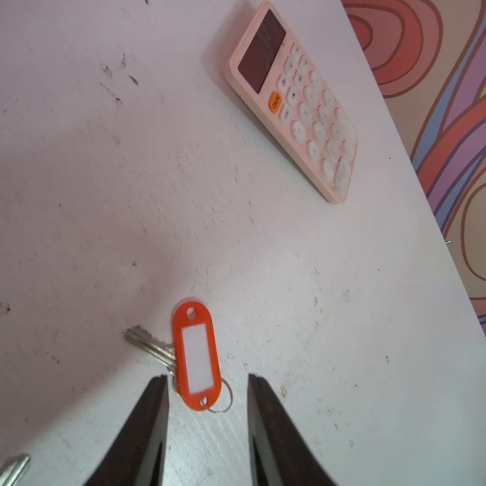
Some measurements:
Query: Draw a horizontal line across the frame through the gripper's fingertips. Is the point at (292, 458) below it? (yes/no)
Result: yes
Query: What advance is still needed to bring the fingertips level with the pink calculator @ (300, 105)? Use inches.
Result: 6.8
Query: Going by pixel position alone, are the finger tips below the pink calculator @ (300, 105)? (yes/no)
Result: yes
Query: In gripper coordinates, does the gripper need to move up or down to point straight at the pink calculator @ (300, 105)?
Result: up
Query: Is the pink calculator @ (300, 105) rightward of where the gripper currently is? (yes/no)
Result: yes
